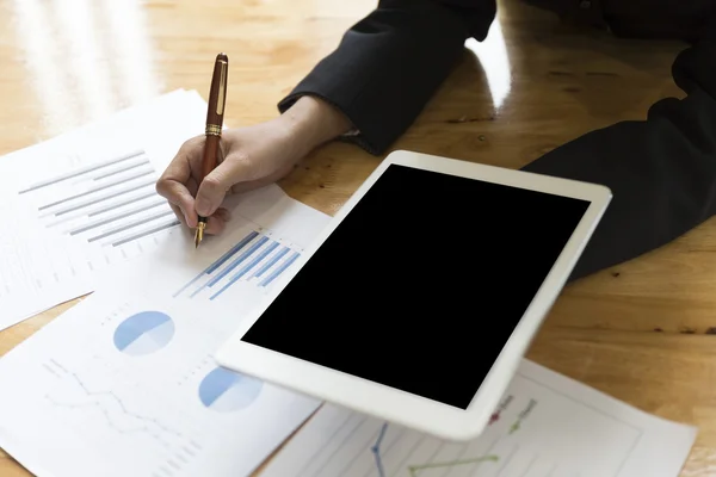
- In three-dimensional space, how far apart are the tablet near (420, 291) and the pen near (214, 127)?
- 270 millimetres.
- Which of the pen near (214, 127) or the tablet near (420, 291) is the shorter distance from the camera?
- The tablet.
- At what distance from the camera does the pen clip near (222, 88) appear?
- 949 millimetres.
- Which is at less depth: pixel (164, 100) or pixel (16, 320)?
- Pixel (16, 320).
- Need depth of pixel (319, 284) from the camera.
- 764 millimetres.
- I want to know how far pixel (183, 320) is from the pen clip near (222, 88).
- 207 millimetres.
- What distance separates pixel (183, 320) from the camera?
- 843 millimetres.
